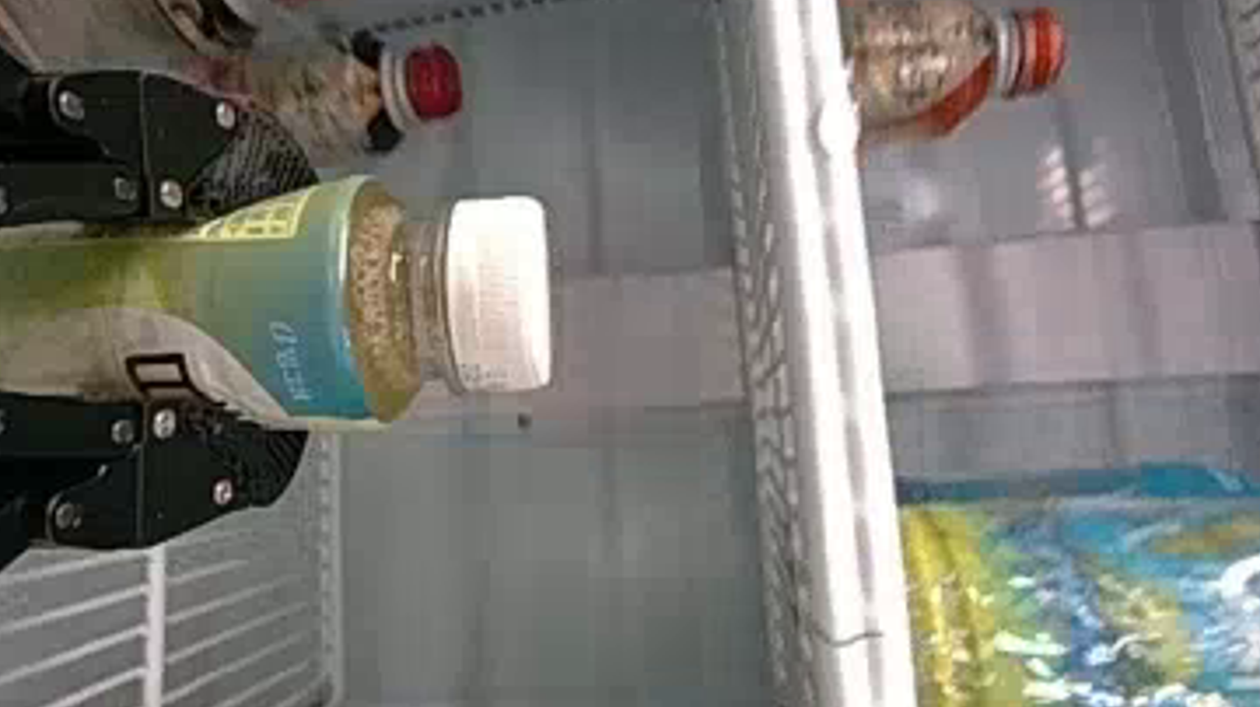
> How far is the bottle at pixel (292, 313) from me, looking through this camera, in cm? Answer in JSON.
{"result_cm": 14.0}
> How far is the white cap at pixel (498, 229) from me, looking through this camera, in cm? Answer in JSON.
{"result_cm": 14.5}
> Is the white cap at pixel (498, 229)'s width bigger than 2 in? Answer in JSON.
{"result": false}
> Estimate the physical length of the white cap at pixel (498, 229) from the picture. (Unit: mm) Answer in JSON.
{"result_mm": 37}
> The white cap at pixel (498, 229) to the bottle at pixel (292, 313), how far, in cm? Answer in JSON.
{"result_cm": 4.1}
